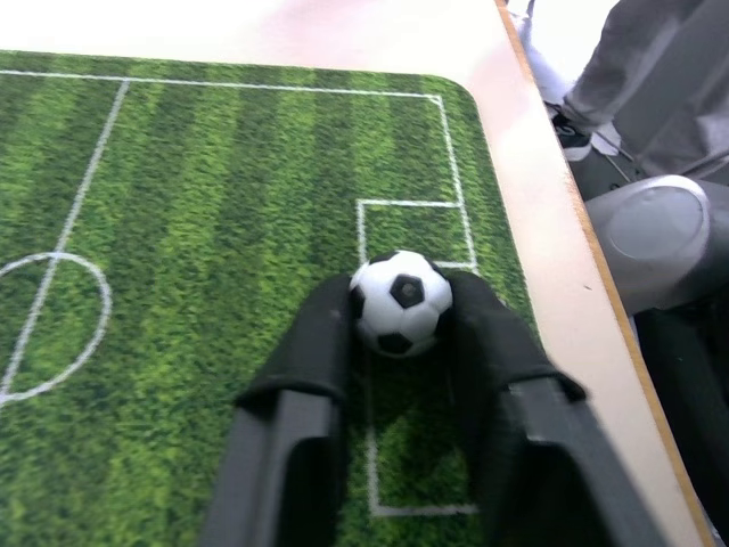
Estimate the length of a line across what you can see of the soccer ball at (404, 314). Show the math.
Real size ≈ 2.1 cm
Opposite edges: (394, 252), (411, 356)
Apparent size = √((411 − 394)² + (356 − 252)²) = 105 px
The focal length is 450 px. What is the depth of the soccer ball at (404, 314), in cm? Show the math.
Distance from the camera = focal length × real size ÷ apparent size = 450 × 2.1 ÷ 105 = 9.0 cm
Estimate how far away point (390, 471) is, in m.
0.09
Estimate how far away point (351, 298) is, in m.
0.09
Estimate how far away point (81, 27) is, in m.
0.17
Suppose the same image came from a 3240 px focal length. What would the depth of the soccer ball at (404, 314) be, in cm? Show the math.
Distance from the camera = focal length × real size ÷ apparent size = 3240 × 2.1 ÷ 105 = 64.8 cm
